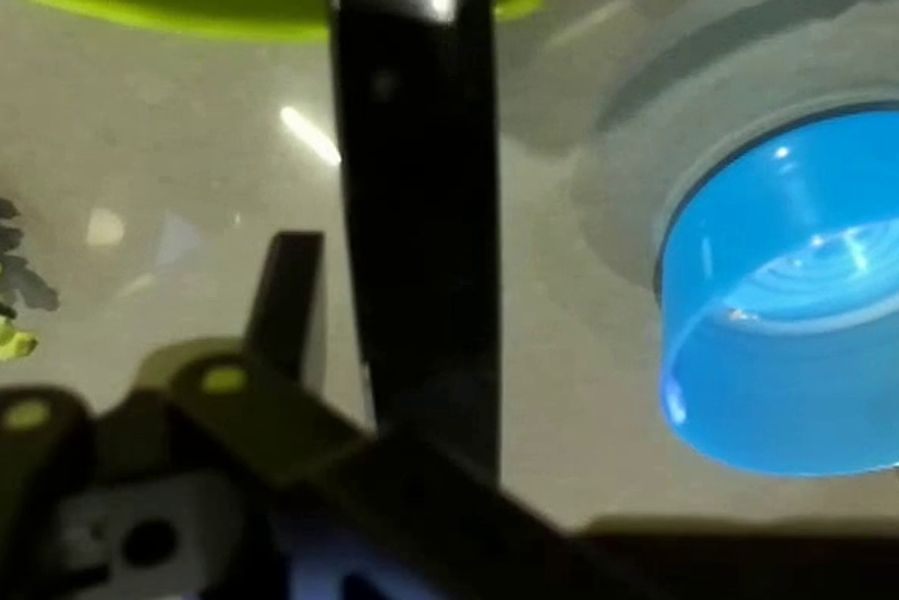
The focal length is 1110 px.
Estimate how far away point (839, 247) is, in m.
0.330
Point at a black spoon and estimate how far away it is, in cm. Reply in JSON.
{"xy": [418, 75], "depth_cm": 12.6}
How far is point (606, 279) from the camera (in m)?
0.340
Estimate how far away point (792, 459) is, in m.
0.333
